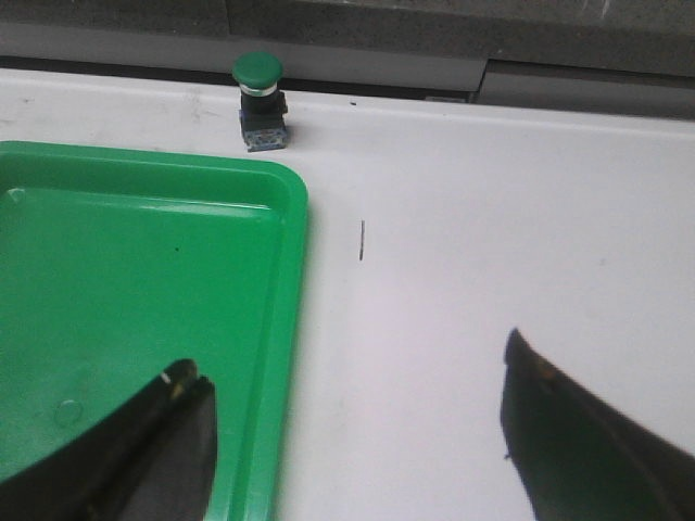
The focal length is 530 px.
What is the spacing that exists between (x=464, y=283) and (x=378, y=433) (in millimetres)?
131

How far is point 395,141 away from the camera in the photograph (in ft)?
1.58

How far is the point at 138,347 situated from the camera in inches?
13.91

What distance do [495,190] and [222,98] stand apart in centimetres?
26.3

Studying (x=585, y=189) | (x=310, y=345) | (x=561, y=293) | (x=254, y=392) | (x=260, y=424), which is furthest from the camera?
(x=585, y=189)

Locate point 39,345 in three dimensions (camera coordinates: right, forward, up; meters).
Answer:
(-0.197, 0.350, -0.063)

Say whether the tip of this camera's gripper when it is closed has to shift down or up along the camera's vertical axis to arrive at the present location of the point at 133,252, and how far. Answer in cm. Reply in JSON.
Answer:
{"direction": "up", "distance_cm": 2.9}

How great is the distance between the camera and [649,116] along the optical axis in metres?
0.53

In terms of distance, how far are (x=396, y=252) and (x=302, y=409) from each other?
14.1 cm

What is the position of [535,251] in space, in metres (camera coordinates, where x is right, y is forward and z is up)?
(0.151, 0.422, -0.003)

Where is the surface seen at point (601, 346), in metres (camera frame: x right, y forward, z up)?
(0.180, 0.377, -0.069)

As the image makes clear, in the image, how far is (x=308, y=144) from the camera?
0.47 meters

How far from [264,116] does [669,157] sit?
366 millimetres

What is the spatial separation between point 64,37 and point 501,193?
41.1 cm

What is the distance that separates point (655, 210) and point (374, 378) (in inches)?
11.33

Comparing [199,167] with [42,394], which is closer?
[42,394]

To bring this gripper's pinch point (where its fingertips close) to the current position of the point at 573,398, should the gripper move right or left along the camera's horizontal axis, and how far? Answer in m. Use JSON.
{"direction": "right", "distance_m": 0.035}

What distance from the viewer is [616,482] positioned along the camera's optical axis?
0.07 meters

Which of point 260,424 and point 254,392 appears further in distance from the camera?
point 254,392

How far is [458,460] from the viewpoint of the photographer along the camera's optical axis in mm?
327

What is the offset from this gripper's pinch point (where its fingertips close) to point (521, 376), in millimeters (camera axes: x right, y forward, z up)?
(31, -15, 8)

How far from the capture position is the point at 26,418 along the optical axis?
1.062 feet

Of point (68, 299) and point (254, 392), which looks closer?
point (254, 392)

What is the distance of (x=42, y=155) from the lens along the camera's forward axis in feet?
1.32

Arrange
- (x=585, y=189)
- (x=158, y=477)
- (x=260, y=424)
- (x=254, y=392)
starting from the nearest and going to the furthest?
(x=158, y=477)
(x=260, y=424)
(x=254, y=392)
(x=585, y=189)

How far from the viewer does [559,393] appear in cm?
9.1

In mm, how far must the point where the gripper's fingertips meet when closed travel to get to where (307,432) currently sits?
229
